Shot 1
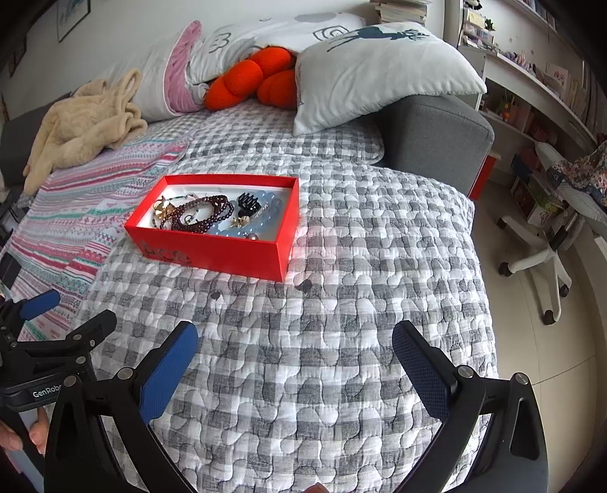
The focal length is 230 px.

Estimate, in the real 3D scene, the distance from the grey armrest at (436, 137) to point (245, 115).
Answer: about 507 millimetres
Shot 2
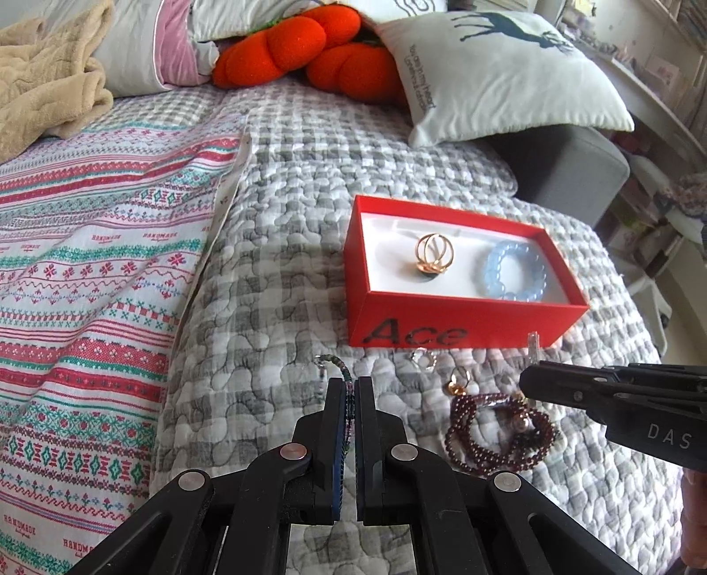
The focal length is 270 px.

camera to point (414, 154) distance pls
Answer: about 448 millimetres
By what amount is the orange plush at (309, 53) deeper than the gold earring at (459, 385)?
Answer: about 313 millimetres
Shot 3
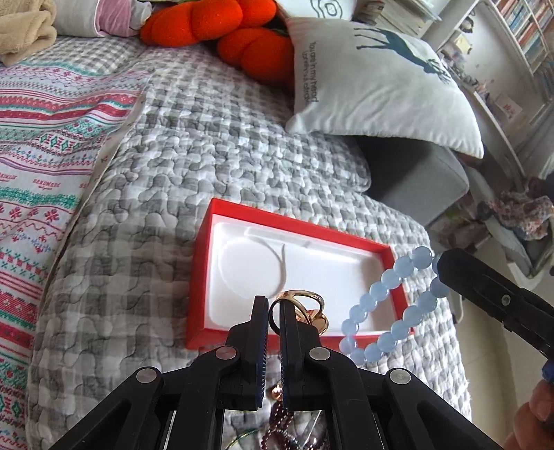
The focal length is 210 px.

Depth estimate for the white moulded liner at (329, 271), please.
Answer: about 213 millimetres
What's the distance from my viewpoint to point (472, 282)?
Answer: about 82 millimetres
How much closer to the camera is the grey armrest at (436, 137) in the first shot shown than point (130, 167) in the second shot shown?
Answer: 62 millimetres
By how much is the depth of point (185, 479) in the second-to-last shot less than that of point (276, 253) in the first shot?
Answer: 125 millimetres
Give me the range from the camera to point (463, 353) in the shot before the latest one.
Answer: about 232 millimetres
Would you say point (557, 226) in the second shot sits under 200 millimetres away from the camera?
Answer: nope
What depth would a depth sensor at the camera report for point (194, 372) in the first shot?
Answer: about 168 millimetres
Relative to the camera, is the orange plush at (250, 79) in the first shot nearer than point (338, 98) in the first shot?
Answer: nope
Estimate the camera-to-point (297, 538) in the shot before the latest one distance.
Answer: about 133 millimetres
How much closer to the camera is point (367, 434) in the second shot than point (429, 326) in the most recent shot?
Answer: 209 millimetres
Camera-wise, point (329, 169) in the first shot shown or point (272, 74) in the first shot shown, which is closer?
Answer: point (329, 169) in the first shot shown
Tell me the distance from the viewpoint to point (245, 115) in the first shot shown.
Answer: about 571 millimetres
